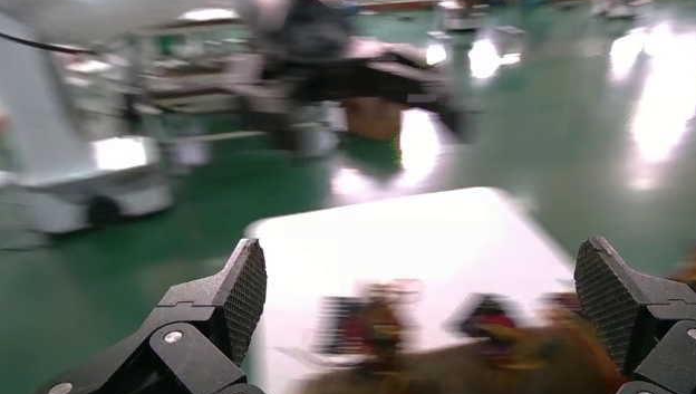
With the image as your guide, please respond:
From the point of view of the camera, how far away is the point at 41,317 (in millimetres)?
1868

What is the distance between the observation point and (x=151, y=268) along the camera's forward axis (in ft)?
6.872

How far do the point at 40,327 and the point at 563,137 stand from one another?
2826mm

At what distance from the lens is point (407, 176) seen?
2681 millimetres

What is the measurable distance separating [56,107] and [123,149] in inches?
16.53

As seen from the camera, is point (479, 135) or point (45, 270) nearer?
point (45, 270)

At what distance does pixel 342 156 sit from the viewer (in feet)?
9.661

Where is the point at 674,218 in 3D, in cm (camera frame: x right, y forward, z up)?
(152.2, 214.3, -9.7)

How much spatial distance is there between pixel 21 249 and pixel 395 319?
7.981 ft

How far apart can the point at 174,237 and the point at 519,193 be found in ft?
5.570

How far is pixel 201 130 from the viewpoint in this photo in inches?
134.24

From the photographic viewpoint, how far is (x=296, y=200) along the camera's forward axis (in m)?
2.547

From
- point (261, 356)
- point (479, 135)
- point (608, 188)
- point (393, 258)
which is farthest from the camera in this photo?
point (479, 135)

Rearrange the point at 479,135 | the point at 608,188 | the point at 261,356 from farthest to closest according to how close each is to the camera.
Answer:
the point at 479,135, the point at 608,188, the point at 261,356

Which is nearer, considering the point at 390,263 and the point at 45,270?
the point at 390,263

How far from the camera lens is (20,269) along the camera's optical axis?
213.6 centimetres

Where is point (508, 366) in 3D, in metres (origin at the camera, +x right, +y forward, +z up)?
(0.121, 0.352, -0.128)

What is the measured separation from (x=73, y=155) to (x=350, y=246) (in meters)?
1.556

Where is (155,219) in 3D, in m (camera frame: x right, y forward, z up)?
(-0.932, 2.445, -0.113)

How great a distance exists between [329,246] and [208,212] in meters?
1.637

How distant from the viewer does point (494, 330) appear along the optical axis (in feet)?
1.118

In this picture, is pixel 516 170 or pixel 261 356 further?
pixel 516 170

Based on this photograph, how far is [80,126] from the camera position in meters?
2.034
